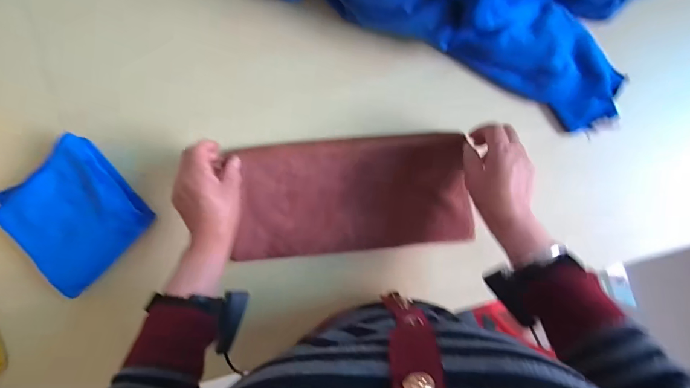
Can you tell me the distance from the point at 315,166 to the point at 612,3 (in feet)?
1.495

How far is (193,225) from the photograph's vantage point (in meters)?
0.416

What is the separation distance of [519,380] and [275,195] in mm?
363

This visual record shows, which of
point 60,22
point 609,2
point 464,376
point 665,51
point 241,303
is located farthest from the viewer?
point 665,51

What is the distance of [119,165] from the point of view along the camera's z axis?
583mm

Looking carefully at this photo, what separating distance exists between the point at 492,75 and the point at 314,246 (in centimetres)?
34.8

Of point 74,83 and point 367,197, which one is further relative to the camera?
point 74,83

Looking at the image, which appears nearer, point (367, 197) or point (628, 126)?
point (367, 197)

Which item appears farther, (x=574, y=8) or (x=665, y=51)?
(x=665, y=51)

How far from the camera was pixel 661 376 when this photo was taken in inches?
10.65

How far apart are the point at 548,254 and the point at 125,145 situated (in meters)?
0.628

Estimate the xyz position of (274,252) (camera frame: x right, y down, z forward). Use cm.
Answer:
(-9.5, 7.8, 46.9)

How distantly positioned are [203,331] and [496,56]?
1.655ft

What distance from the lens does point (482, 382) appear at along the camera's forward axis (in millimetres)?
193

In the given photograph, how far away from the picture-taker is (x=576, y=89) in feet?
1.552

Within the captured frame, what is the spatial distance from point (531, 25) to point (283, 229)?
0.428 meters

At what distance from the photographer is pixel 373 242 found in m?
0.464

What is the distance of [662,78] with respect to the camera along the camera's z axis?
1.274 metres

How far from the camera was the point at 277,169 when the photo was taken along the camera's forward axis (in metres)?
0.488

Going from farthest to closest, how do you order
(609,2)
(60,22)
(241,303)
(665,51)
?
(665,51) → (60,22) → (609,2) → (241,303)

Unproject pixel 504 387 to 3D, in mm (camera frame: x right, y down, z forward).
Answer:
(86, 104, 189)

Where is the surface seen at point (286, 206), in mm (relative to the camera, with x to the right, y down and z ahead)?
(-81, 17, 481)

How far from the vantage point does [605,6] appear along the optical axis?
1.534 feet
